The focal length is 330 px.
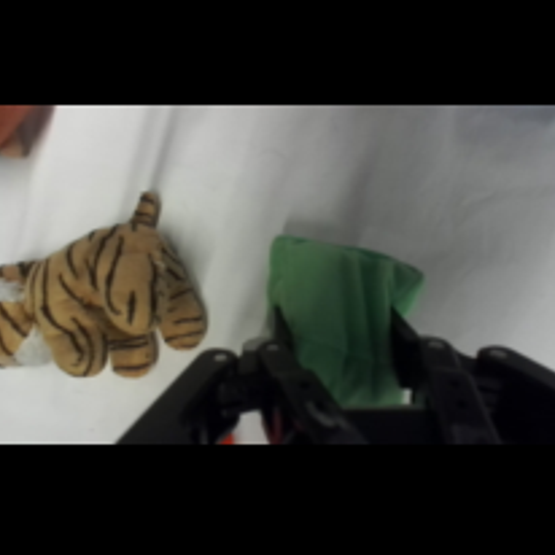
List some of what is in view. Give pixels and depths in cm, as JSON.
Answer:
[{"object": "green triangle", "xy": [343, 311], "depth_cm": 14.3}, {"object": "striped tiger toy", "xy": [90, 303], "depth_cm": 17.4}]

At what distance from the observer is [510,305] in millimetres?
217

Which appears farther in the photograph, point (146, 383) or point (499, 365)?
point (146, 383)

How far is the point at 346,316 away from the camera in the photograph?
14.2 cm

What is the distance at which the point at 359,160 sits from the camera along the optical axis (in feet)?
0.682

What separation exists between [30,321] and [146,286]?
0.089 metres

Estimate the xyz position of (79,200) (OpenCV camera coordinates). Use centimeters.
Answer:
(-13.5, -5.2, 22.2)

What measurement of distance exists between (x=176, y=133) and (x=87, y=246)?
92 mm

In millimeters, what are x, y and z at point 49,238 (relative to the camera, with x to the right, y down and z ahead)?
(-159, -27, 227)

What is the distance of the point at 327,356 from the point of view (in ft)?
0.456

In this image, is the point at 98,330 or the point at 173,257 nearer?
the point at 98,330

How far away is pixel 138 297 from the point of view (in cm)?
15.4

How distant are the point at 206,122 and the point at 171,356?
0.163m

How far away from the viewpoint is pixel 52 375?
24.4 cm

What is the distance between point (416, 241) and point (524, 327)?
9.5 centimetres

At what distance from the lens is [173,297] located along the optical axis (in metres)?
0.206

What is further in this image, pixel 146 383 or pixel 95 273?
pixel 146 383

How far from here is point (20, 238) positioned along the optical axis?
0.750ft
